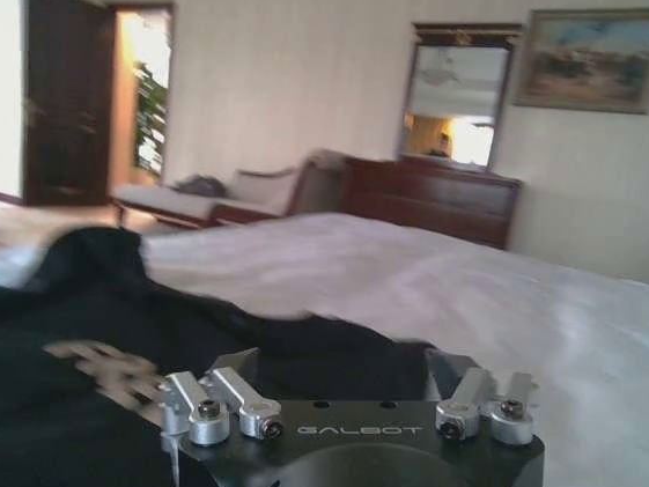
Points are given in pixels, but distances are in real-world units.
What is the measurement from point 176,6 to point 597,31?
11.529ft

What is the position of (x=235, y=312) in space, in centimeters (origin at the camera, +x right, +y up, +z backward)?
(-8.6, -6.8, -43.8)

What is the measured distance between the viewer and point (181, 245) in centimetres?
82.1

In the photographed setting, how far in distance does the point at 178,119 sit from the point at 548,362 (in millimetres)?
4421

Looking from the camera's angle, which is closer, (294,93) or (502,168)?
(502,168)

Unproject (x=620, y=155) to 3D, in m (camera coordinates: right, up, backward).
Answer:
(1.890, 0.560, -2.893)

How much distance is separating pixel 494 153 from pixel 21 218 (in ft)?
12.438

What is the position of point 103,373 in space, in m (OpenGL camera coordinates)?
(-0.168, -0.099, -0.339)

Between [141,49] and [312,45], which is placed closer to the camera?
[312,45]

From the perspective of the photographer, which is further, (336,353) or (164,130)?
(164,130)

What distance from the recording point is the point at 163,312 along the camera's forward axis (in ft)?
1.464

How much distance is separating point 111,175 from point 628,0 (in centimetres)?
472.8

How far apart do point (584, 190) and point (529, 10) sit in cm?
124.9

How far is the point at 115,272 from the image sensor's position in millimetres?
479

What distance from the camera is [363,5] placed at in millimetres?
3508

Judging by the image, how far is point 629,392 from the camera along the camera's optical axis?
0.434 meters

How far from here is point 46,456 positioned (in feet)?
0.768

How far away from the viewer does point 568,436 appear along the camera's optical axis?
14.18 inches

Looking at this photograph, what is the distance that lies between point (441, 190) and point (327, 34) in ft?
5.516

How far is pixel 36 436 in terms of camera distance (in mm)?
246

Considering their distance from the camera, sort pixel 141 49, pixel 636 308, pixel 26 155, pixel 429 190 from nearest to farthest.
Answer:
pixel 636 308 < pixel 429 190 < pixel 26 155 < pixel 141 49

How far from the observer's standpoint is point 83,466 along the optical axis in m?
0.231

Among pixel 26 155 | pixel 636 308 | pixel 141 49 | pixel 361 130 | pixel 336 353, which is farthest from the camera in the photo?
pixel 141 49
